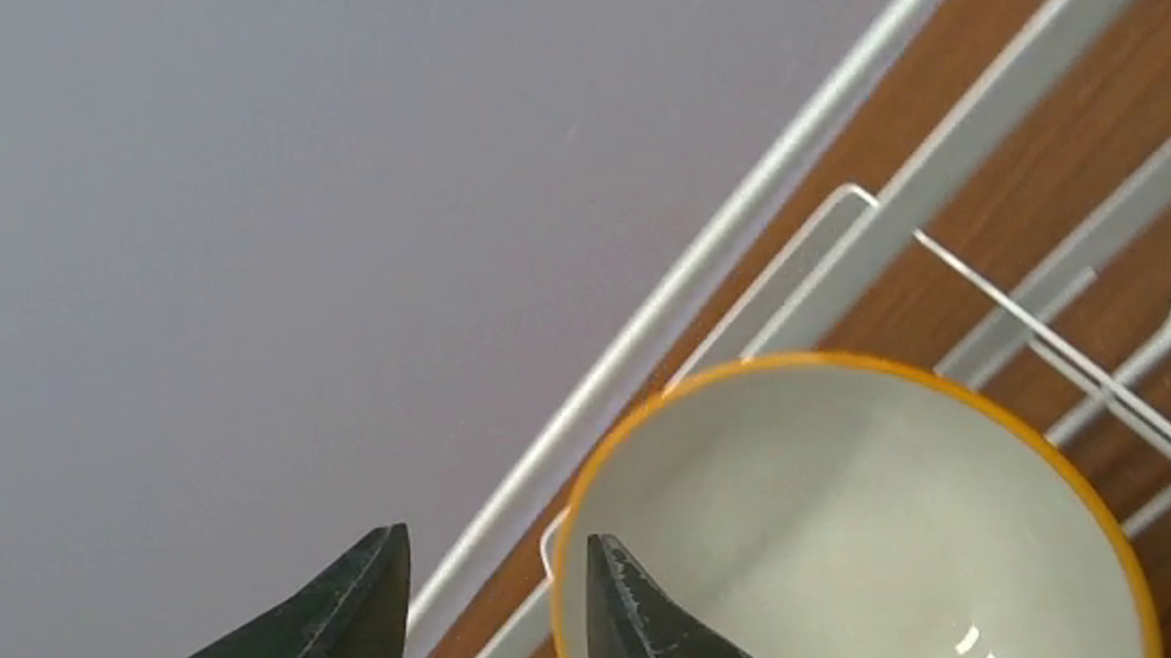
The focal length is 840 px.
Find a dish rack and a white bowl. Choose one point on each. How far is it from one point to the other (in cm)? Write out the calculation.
Dish rack: pixel (853, 238), depth ≈ 18.0 cm
White bowl: pixel (849, 513), depth ≈ 17.6 cm
Offset in the image plane ≈ 5.9 cm
Depth offset = 18.0 − 17.6 = 0.4 cm
Straight-line distance = √(offset in the image plane² + depth offset²) = √(5.9² + 0.4²) = 5.9 cm
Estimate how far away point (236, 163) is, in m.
0.311
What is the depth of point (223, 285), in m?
0.338
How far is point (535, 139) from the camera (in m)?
0.338
